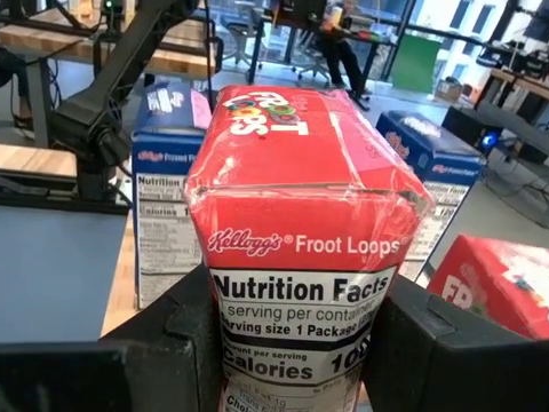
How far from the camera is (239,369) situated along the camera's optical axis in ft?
0.262

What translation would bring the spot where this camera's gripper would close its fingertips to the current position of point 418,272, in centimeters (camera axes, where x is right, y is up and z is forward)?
(10.5, -3.4, 18.4)

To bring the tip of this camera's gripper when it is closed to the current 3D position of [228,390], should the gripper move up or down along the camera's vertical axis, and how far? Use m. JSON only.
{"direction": "down", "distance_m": 0.024}

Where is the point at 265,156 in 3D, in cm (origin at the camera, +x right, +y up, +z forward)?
(-0.2, 1.0, 7.5)

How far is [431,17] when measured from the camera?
184.62 inches

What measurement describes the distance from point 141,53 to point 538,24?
4339mm

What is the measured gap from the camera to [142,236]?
200 millimetres

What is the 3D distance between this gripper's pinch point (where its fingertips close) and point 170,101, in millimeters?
132

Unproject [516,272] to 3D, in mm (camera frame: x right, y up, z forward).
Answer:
(89, -25, 139)

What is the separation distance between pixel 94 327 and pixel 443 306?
0.420 metres

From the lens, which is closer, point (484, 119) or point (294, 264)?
point (294, 264)

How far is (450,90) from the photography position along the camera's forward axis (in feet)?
16.040

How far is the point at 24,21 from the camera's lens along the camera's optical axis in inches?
54.65

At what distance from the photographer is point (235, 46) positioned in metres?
4.244

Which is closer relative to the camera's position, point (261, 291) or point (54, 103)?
point (261, 291)

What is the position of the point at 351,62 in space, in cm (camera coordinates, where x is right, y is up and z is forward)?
(89.5, 167.1, 435.9)

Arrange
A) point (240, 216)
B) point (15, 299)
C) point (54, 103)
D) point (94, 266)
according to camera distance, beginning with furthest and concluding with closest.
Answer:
point (54, 103), point (94, 266), point (15, 299), point (240, 216)

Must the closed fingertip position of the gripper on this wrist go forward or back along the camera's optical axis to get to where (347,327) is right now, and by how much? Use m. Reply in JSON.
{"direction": "back", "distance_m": 0.035}

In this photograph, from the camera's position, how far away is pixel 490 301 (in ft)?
0.455

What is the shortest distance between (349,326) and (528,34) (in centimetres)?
462.5

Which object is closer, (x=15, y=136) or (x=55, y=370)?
(x=55, y=370)

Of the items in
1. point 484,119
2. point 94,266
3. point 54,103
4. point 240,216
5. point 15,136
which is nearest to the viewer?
point 240,216

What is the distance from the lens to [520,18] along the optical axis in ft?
13.489

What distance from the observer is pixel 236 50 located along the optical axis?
4.207 m

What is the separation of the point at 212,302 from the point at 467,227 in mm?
2781

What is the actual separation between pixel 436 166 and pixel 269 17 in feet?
13.273

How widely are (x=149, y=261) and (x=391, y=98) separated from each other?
4947 millimetres
